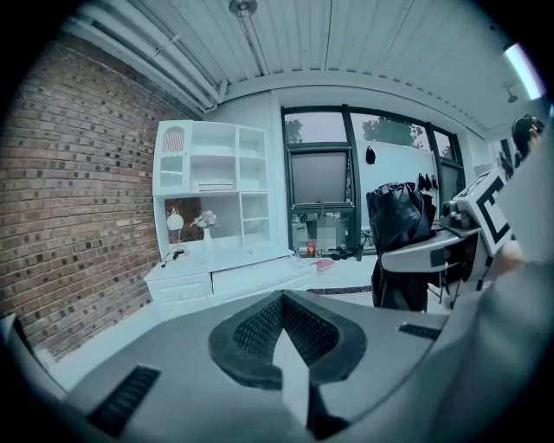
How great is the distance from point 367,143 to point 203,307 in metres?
2.489

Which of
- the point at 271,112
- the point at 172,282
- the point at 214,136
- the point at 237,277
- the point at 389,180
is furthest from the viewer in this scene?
the point at 389,180

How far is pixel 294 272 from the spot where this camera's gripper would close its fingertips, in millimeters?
629

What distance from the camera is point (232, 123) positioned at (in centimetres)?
135.4

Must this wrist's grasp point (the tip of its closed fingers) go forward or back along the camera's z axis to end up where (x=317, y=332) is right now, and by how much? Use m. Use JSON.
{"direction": "back", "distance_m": 0.045}

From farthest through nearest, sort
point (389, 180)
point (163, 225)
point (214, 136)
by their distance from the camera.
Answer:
point (389, 180), point (214, 136), point (163, 225)

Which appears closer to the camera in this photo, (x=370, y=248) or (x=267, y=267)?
(x=267, y=267)

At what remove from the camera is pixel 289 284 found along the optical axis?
67.9 centimetres

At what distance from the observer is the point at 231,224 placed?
1557mm

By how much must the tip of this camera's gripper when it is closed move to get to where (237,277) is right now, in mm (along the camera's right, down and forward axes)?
(-287, 302, 695)

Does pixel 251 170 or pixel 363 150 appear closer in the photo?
pixel 251 170

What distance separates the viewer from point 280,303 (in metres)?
0.097

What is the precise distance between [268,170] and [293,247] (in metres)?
1.076

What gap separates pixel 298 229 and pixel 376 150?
5.205 ft

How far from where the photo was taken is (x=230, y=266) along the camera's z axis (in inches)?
29.18

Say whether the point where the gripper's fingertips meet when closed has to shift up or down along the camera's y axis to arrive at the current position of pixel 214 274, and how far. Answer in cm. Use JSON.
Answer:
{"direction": "down", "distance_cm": 26.3}

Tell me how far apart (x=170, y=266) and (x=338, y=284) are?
163.1 centimetres

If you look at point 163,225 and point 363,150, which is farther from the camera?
point 363,150

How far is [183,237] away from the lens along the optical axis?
4.217 feet

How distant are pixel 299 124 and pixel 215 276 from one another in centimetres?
204.3

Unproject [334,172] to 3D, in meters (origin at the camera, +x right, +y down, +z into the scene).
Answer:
(0.755, -0.709, 1.666)

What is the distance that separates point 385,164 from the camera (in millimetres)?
1441

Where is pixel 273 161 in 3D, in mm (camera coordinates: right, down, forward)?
(-65, -680, 1341)

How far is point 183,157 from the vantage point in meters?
0.819

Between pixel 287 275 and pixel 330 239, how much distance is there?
1.271 meters

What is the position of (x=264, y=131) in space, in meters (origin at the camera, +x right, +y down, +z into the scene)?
(-0.153, -0.905, 1.127)

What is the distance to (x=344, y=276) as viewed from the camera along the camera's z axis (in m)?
1.352
